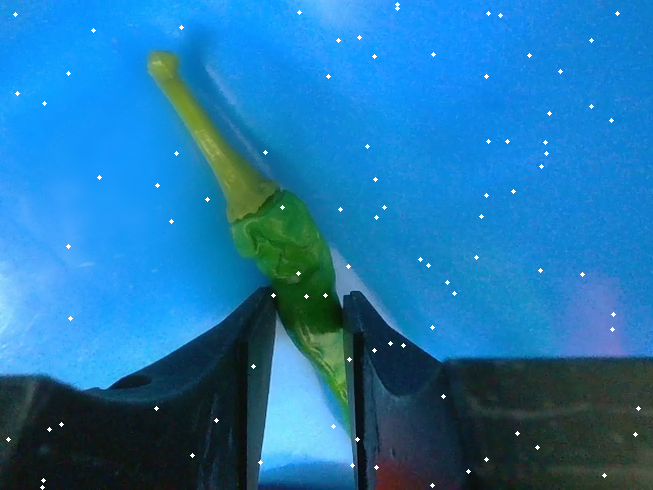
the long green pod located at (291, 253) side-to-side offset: 0.004m left
